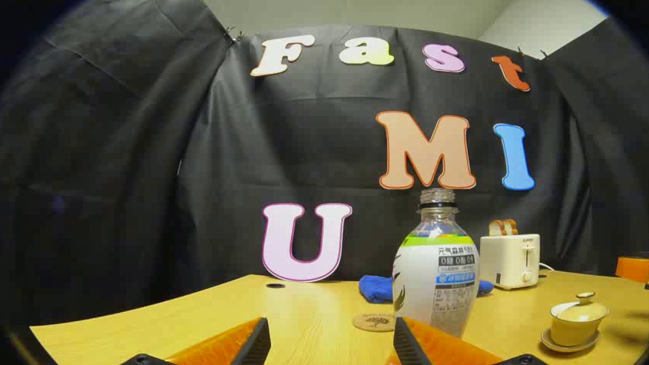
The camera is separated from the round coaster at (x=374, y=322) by 33 centimeters.
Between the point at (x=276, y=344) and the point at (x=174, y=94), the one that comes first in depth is the point at (x=276, y=344).
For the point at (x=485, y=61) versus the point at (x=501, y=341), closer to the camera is the point at (x=501, y=341).
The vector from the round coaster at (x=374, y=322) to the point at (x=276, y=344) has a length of 17 centimeters.
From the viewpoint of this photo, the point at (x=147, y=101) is 65 centimeters away.
